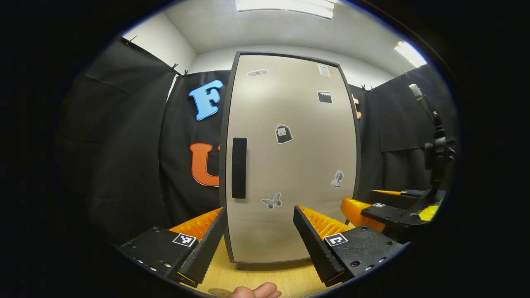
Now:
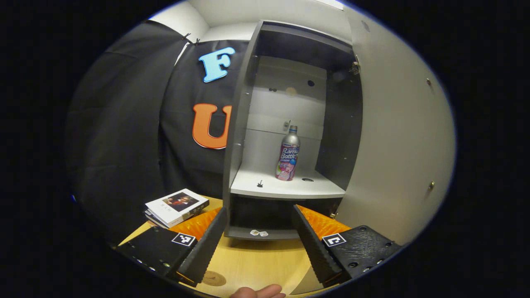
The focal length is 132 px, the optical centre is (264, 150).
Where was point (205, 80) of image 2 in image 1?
[198, 118]
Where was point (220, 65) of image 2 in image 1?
[210, 101]
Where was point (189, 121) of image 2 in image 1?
[188, 161]
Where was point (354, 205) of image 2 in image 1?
hidden
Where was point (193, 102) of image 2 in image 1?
[189, 141]
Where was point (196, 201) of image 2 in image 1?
hidden
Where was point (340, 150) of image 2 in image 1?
hidden
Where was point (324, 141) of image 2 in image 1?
hidden
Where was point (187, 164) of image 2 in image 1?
[190, 199]
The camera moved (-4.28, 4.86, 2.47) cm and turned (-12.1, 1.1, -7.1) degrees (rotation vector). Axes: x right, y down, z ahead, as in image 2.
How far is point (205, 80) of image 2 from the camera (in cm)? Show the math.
Match in image 1: (198, 118)
Lens distortion: too large to triangulate
Estimated depth ≈ 67.6 cm
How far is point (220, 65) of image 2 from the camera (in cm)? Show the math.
Match in image 1: (210, 101)
Lens distortion: too large to triangulate
Estimated depth ≈ 67.2 cm
